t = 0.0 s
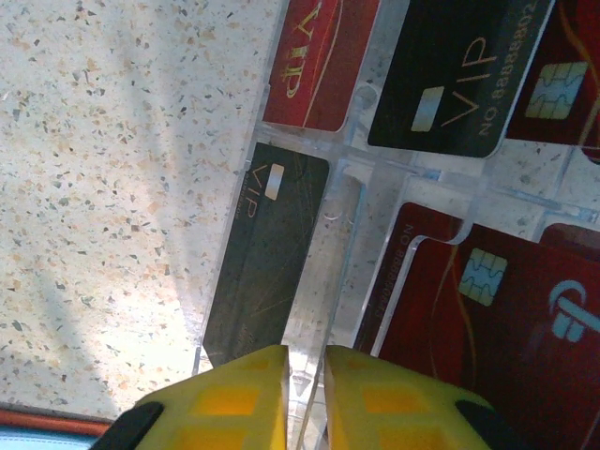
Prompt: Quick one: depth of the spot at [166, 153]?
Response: about 14.1 cm

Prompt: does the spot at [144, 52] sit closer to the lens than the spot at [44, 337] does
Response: yes

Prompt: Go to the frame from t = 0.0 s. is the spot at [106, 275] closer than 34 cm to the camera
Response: yes

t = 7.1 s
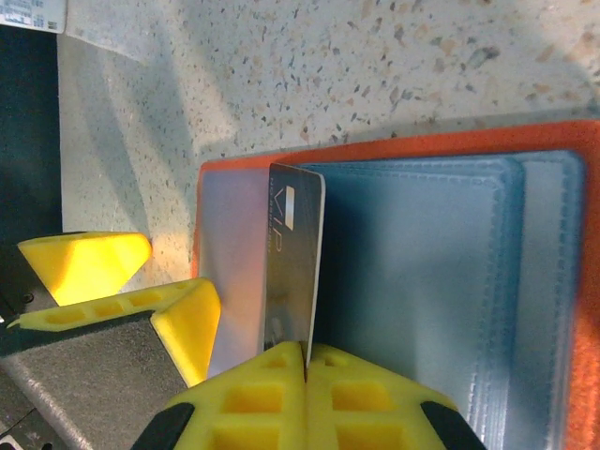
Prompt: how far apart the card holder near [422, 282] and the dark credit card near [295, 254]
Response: about 3.1 cm

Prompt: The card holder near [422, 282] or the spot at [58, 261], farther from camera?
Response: the spot at [58, 261]

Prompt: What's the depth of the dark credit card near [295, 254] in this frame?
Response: about 9.1 cm

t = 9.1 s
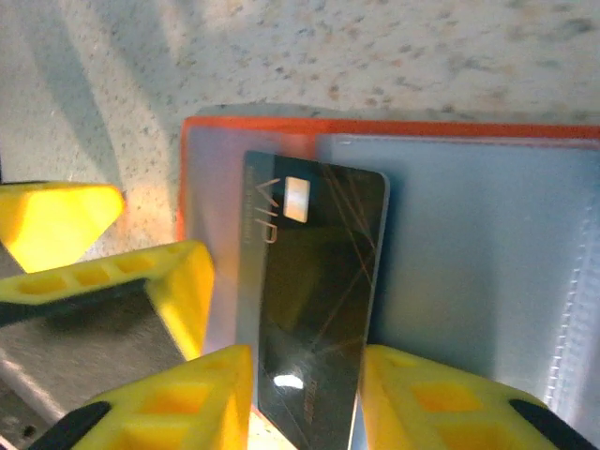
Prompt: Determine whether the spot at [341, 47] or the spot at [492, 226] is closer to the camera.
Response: the spot at [492, 226]

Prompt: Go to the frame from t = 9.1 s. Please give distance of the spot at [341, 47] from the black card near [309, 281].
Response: about 6.5 cm

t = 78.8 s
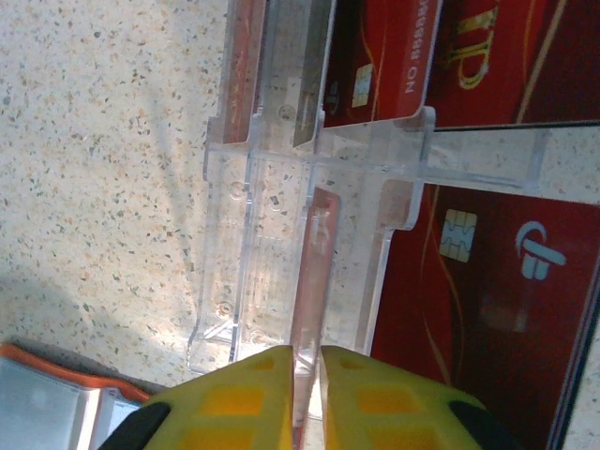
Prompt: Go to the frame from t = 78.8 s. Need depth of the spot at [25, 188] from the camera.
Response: about 19.9 cm

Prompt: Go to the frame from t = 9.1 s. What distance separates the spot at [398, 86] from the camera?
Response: about 8.8 cm

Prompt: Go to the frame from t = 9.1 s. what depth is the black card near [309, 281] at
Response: about 10.6 cm

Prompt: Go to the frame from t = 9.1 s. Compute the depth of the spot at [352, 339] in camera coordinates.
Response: about 9.7 cm

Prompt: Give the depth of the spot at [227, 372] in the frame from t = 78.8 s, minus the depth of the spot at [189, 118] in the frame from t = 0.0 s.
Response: -6.4 cm

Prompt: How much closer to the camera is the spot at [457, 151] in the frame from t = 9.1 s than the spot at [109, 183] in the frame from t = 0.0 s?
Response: 6.5 cm

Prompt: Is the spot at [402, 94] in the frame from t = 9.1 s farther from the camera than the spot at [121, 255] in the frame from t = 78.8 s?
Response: no

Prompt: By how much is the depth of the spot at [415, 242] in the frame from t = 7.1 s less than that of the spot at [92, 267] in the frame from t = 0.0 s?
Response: 7.2 cm

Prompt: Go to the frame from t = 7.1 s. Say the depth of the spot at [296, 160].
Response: about 11.6 cm

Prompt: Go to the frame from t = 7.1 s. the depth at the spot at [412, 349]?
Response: about 7.8 cm

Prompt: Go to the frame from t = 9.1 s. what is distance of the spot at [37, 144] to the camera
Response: about 31.6 cm

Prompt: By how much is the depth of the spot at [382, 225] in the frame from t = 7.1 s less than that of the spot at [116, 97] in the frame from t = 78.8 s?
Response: 10.0 cm

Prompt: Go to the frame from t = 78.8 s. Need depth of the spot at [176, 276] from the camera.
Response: about 19.3 cm

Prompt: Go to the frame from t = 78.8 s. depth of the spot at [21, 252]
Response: about 20.4 cm

